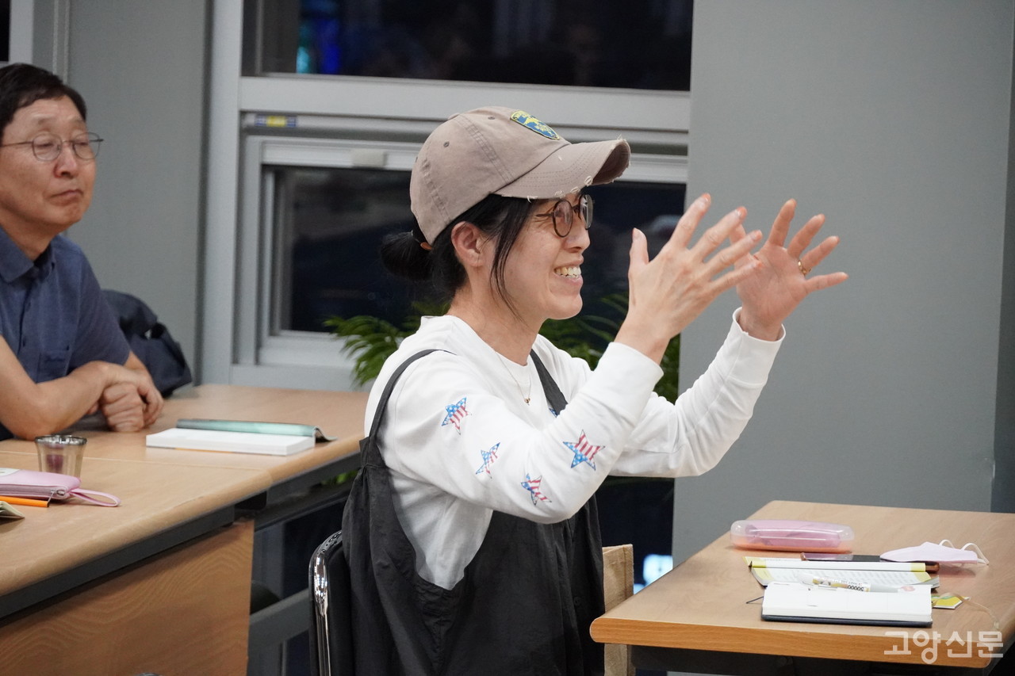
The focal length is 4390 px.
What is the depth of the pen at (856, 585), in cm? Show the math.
Opposite edges: (798, 577), (900, 590)
Real size across the view ≈ 12.3 cm
Size in the image = sqrt((900 - 798)^2 + (590 - 577)^2) = 103 px
Distance from the camera = focal length * real size / size in the image = 4390 * 12.3 / 103 = 524.2 cm
